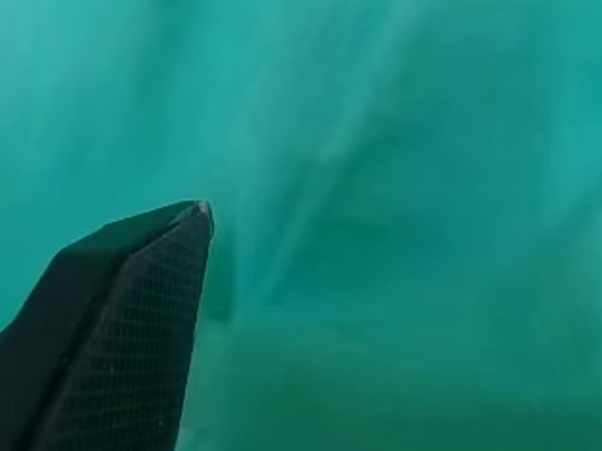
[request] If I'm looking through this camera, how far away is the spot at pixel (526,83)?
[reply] Around 10.5 centimetres.
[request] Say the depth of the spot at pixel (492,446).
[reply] It's roughly 9.0 centimetres from the lens.
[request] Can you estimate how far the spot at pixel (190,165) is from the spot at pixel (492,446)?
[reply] Approximately 5.6 centimetres.
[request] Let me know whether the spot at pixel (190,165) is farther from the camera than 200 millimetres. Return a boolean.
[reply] False
